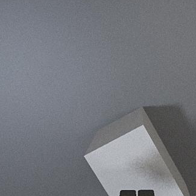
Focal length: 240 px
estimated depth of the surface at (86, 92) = 0.23 m
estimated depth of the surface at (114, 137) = 0.17 m
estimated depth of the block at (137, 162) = 0.17 m
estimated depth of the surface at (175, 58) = 0.21 m
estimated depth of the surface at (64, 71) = 0.23 m
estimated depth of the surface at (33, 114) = 0.24 m
